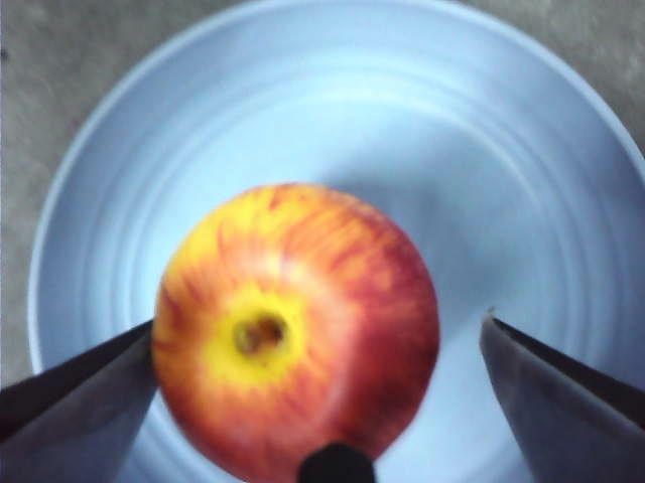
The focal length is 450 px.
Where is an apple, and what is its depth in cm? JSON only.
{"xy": [296, 324], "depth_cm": 9.5}
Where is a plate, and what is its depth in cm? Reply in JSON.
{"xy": [421, 108], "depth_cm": 16.7}
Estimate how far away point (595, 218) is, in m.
0.16
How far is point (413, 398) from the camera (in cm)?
10.1
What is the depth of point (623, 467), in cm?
8.0
